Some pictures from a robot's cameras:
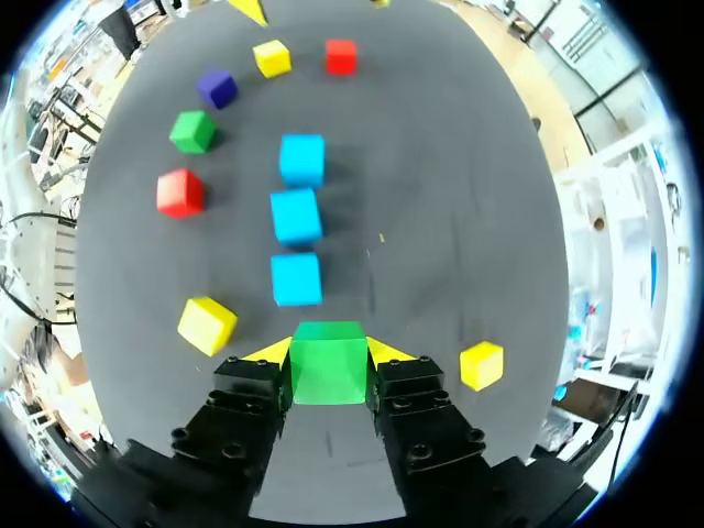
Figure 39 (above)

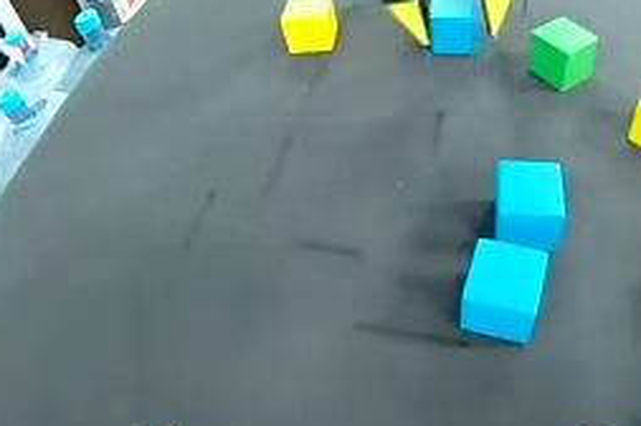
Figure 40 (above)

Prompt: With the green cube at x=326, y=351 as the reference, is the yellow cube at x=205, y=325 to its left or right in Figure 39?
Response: left

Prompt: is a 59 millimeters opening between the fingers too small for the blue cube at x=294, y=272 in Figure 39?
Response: Nope.

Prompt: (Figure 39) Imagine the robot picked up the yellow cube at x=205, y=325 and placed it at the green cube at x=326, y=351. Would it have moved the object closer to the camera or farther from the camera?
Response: closer

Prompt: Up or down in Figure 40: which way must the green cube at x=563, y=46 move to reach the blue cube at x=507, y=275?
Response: down

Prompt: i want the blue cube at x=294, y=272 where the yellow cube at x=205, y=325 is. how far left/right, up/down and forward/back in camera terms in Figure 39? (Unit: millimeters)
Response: left: 64; down: 38; back: 10

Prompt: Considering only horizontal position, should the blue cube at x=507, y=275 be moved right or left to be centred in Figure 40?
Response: left

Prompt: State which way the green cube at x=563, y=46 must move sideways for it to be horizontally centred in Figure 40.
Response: left

